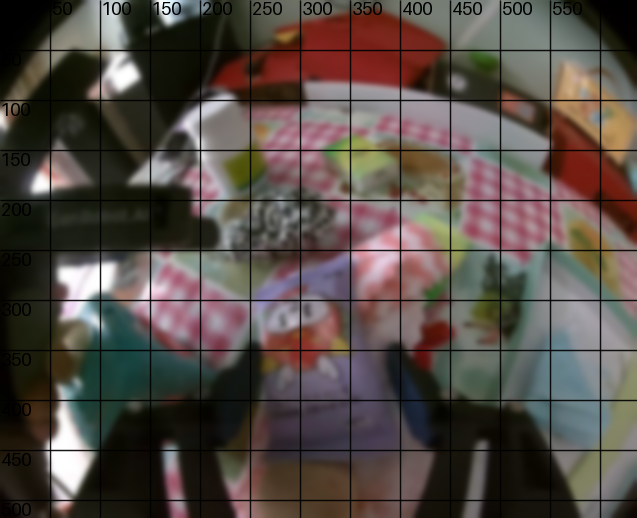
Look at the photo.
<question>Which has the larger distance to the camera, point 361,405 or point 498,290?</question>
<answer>point 498,290</answer>
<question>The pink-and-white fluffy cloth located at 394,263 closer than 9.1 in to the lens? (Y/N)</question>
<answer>Y</answer>
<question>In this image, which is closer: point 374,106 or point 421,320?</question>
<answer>point 421,320</answer>
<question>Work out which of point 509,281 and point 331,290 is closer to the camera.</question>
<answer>point 331,290</answer>
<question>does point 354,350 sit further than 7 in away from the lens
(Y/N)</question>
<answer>N</answer>
